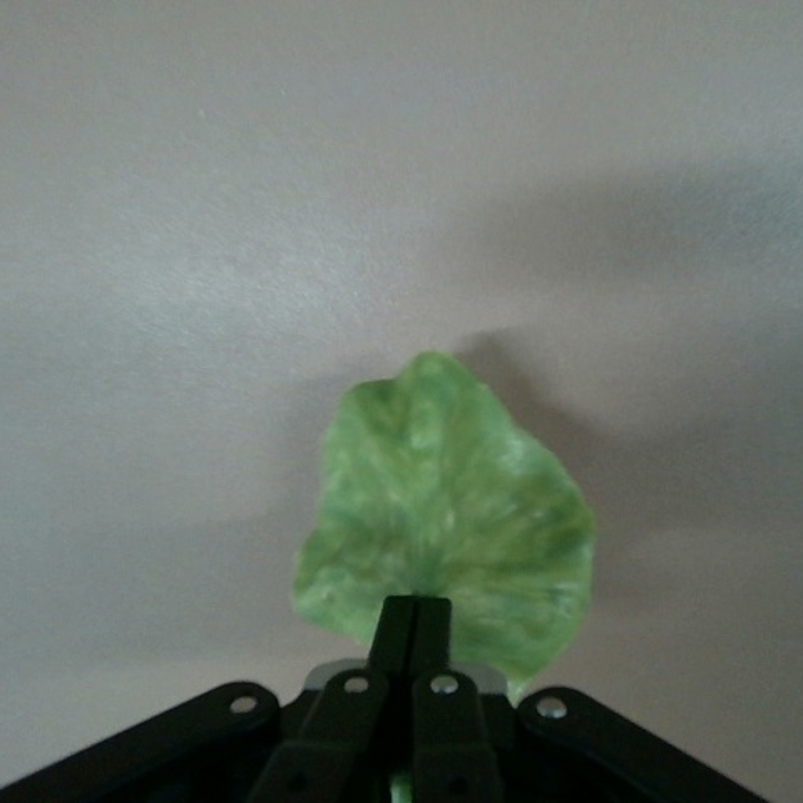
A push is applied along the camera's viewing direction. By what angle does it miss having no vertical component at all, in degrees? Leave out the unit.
76
